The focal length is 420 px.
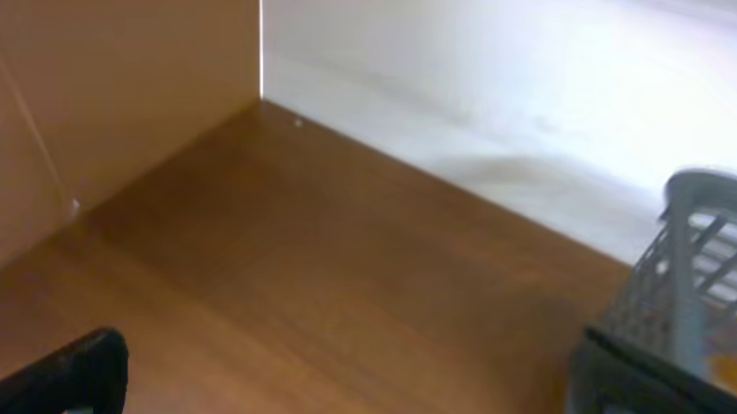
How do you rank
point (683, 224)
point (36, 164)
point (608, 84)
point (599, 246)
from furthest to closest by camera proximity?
point (599, 246)
point (608, 84)
point (36, 164)
point (683, 224)

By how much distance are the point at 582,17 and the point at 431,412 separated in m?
0.51

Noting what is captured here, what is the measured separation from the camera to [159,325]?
0.50m

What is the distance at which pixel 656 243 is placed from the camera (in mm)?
404

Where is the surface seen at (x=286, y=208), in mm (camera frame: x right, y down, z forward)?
(-129, 3, 663)

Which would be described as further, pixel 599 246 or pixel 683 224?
pixel 599 246

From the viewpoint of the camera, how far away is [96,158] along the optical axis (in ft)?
1.87

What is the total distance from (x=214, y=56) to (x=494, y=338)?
61.2cm

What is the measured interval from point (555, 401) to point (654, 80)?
417 mm

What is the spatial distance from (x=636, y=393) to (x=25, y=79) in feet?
1.91

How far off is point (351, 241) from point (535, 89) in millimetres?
347

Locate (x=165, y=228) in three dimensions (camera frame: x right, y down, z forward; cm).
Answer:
(-29.2, 3.1, 60.1)

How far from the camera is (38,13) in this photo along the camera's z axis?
42.8cm

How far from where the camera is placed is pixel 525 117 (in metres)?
0.63

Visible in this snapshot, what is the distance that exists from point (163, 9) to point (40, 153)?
0.800 feet

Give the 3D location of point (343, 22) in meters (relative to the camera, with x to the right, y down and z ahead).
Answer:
(-0.041, -0.303, 0.686)

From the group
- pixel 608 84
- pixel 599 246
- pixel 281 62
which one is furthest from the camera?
pixel 281 62

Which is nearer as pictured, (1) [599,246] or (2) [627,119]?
(2) [627,119]

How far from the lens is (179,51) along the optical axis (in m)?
0.62

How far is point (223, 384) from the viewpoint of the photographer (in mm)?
465

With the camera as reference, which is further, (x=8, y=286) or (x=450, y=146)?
(x=450, y=146)

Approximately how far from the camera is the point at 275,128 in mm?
801

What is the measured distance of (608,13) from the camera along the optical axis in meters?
0.51
